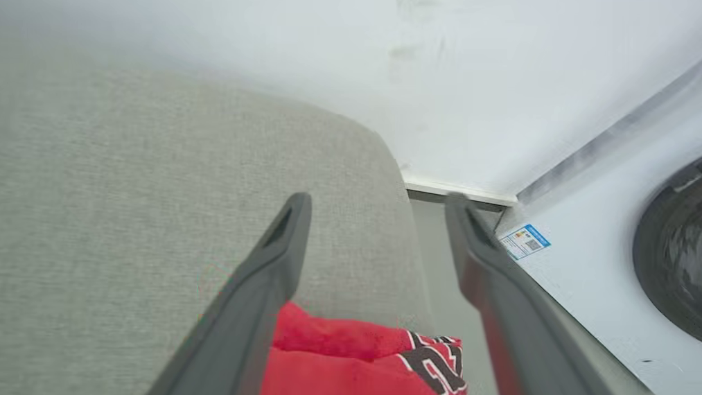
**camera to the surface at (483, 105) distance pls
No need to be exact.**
0.62m

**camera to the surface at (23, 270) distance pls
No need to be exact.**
0.19m

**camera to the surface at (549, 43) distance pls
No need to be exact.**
0.51m

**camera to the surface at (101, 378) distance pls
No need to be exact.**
0.19m

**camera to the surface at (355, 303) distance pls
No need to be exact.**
0.27m

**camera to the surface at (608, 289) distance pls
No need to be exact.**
0.77m

